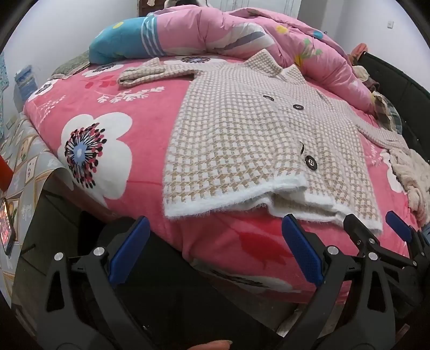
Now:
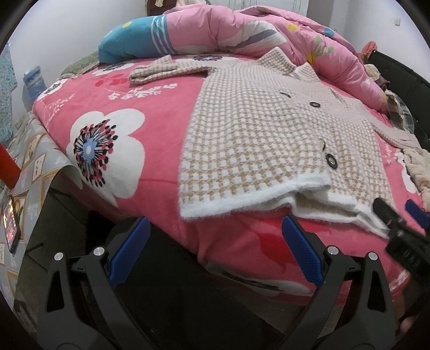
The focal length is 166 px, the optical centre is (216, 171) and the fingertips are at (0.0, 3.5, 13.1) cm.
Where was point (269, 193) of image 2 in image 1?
[246, 194]
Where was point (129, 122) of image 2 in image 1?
[117, 125]
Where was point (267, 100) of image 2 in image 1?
[249, 104]
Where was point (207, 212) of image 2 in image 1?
[189, 212]
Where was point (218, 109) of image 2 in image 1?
[201, 113]
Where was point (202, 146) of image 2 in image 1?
[185, 149]
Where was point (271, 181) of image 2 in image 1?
[249, 183]
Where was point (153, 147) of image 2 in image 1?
[139, 151]
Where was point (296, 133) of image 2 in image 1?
[275, 136]
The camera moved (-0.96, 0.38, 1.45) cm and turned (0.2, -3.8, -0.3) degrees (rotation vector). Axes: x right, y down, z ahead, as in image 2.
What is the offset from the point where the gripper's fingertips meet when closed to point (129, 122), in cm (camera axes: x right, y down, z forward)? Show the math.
In image 1: (117, 125)
Lens distortion: too large to triangulate
Depth ≈ 26.4 cm
Right of the camera ≈ -15.8 cm
Down from the camera ≈ -9.0 cm
From the fingertips = (right, down, depth) - fingertips = (-15.8, -9.0, 26.4) - (0.0, 3.5, 13.1) = (-15.8, -12.5, 13.3) cm
Between the fingers? no
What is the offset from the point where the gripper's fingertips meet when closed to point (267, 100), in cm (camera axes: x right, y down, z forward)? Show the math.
In image 1: (249, 104)
Lens distortion: too large to triangulate
Depth ≈ 27.9 cm
Right of the camera ≈ 9.6 cm
Down from the camera ≈ -13.2 cm
From the fingertips = (right, down, depth) - fingertips = (9.6, -13.2, 27.9) - (0.0, 3.5, 13.1) = (9.6, -16.7, 14.8) cm
Between the fingers? no
